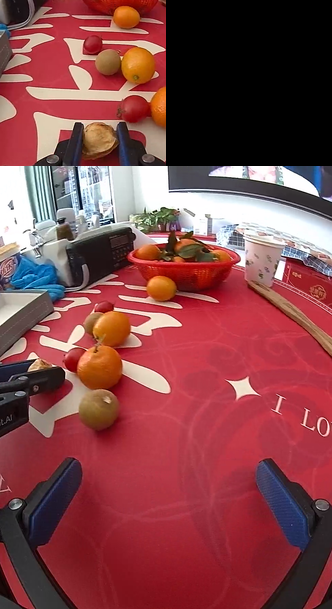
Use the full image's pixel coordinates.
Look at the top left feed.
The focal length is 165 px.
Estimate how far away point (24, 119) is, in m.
0.133
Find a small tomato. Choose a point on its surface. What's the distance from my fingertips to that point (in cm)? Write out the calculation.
Where the fingertips would meet: at (98, 129), depth ≈ 13.1 cm
Small tomato: at (132, 108), depth ≈ 12.3 cm
Forward = object depth - fingertip depth = 12.3 - 13.1 = -0.8 cm
Right of the fingertips ≈ 2.6 cm
Down from the fingertips ≈ -1.8 cm
Straight-line distance = sqrt(forward^2 + right^2 + down^2) = sqrt((-0.8)^2 + 2.6^2 + (-1.8)^2) = 3.3 cm
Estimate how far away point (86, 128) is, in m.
0.110
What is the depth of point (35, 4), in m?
0.249
